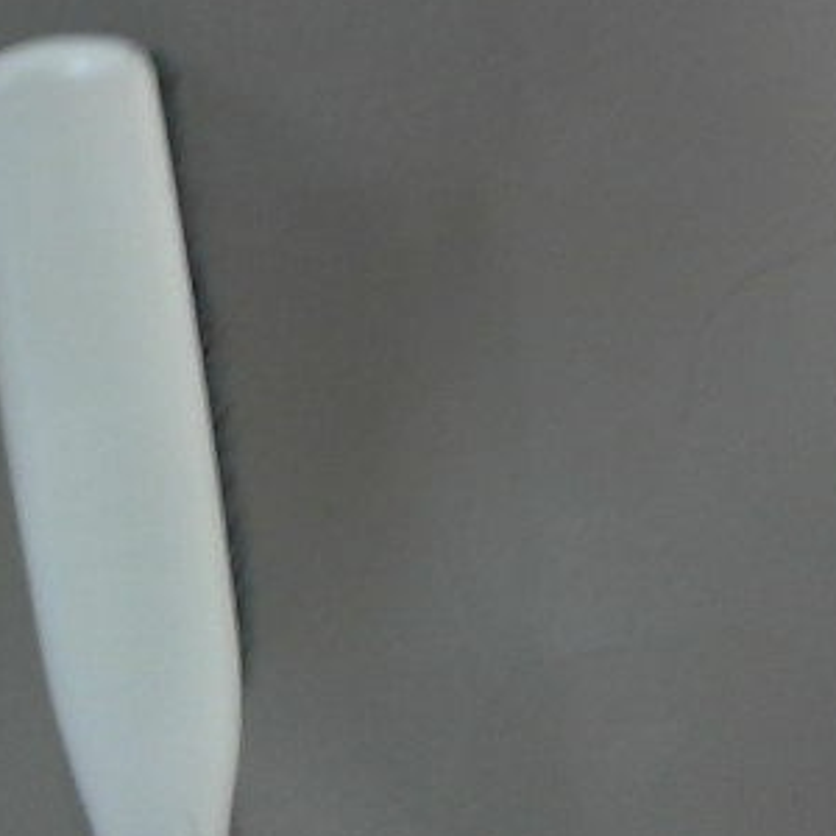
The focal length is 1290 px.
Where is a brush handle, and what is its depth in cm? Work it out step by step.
Pixel: (59, 118)
Edge pixels: (15, 497), (216, 467)
Size in the image = sqrt((216 - 15)^2 + (497 - 467)^2) = 203 px
True size ≈ 4.4 cm
Depth = focal length * true size / size in the image = 1290 * 4.4 / 203 = 28.0 cm
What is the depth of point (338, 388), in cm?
29.1
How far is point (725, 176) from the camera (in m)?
0.282
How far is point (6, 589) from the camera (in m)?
0.299
